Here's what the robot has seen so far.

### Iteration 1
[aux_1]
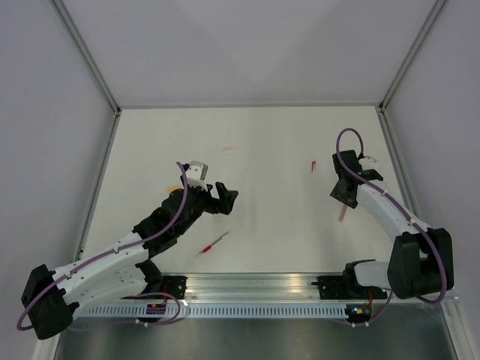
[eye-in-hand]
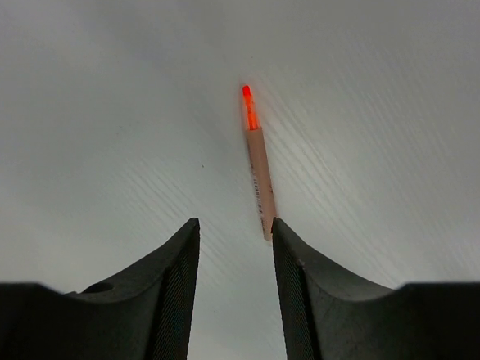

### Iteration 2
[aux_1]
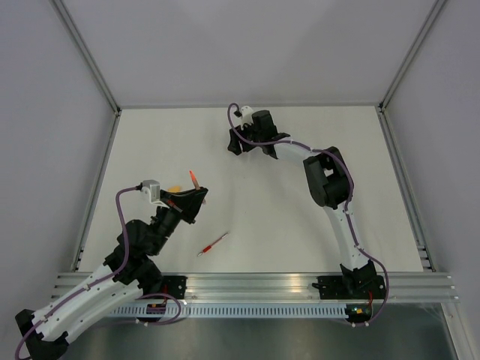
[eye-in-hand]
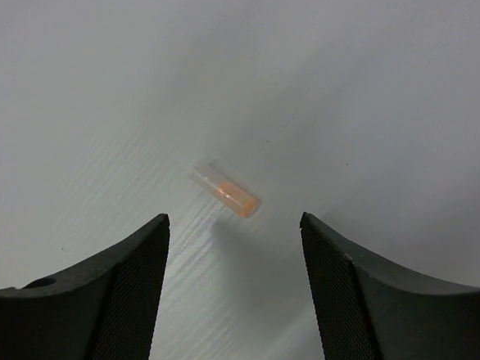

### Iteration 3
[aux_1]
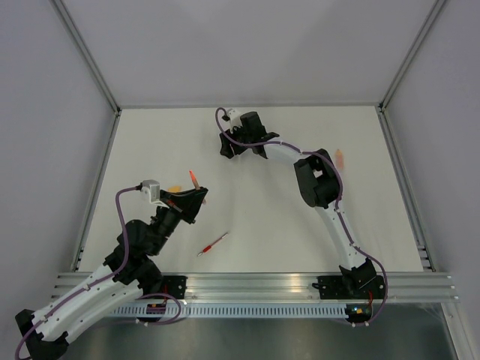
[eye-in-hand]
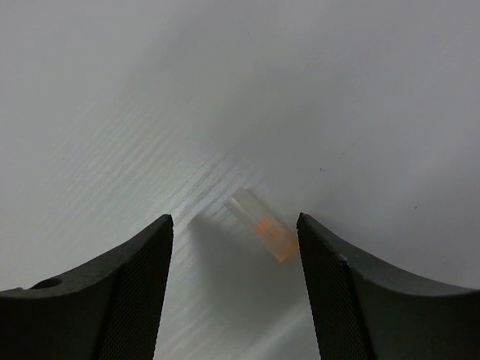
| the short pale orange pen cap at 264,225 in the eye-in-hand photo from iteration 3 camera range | 15.7cm |
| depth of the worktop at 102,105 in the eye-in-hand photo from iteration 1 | 19.3cm |
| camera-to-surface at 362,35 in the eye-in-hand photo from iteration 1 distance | 18.8cm |
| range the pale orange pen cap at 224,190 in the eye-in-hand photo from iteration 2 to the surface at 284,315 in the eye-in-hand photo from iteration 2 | 7.4cm |
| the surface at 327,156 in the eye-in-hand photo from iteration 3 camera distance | 15.5cm |
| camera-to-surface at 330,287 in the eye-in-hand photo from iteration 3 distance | 10.0cm |
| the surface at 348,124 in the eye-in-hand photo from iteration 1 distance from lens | 20.3cm |
